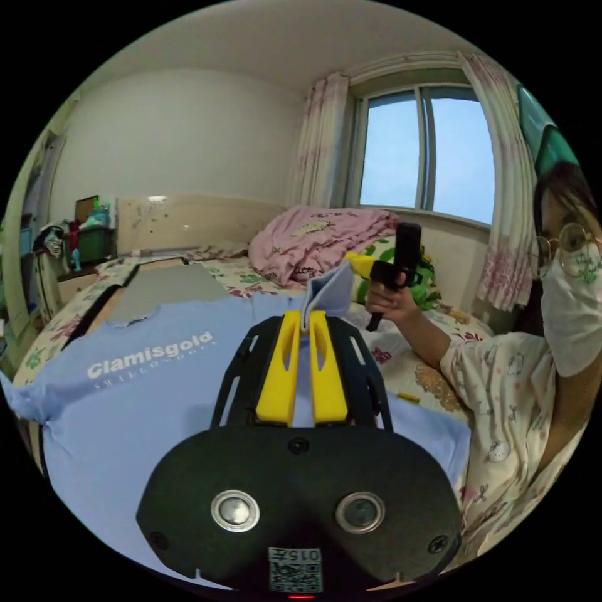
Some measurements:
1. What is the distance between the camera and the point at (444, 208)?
109.3 cm
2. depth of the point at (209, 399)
24.3 cm
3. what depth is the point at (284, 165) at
196.6 cm
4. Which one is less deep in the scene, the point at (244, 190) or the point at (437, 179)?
the point at (437, 179)
